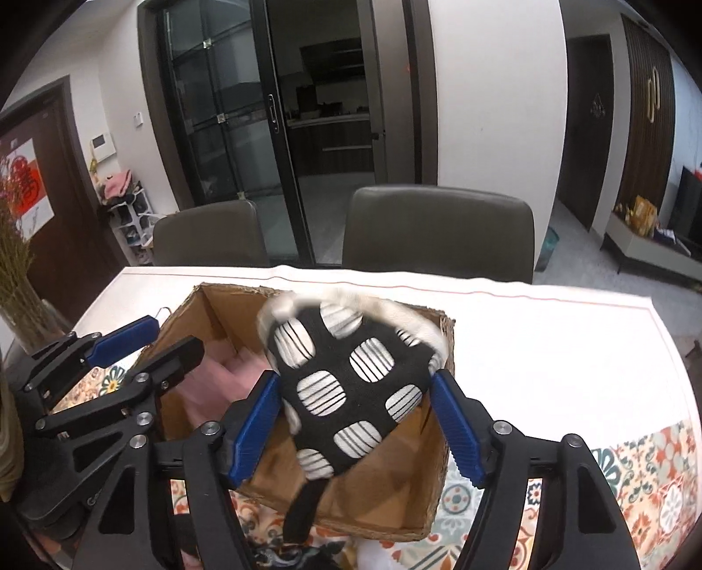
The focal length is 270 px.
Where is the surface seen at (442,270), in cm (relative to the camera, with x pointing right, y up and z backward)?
(16.3, 5.9, -48.9)

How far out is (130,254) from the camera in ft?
4.89

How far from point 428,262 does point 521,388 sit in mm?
291

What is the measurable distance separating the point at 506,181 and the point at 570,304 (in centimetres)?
88.6

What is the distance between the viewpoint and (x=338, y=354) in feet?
0.39

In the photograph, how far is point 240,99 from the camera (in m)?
1.01

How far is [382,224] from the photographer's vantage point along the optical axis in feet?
1.60

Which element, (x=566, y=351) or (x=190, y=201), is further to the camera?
(x=190, y=201)

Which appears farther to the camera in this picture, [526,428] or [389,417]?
[526,428]

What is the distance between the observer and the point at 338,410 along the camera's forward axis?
0.360 feet

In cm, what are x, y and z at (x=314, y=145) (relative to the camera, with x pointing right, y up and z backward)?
(-49.0, 186.6, -281.8)

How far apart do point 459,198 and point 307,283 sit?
316mm

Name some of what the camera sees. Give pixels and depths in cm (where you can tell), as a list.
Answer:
- open cardboard box (364, 491): 20.9 cm
- vase (30, 319)
- desk (549, 351): 30.2 cm

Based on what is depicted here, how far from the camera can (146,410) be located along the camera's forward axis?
7.7 centimetres

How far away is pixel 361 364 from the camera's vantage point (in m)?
0.12

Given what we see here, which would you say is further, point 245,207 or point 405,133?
point 405,133

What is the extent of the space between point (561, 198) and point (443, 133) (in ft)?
8.48

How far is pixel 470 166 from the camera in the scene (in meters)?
0.99
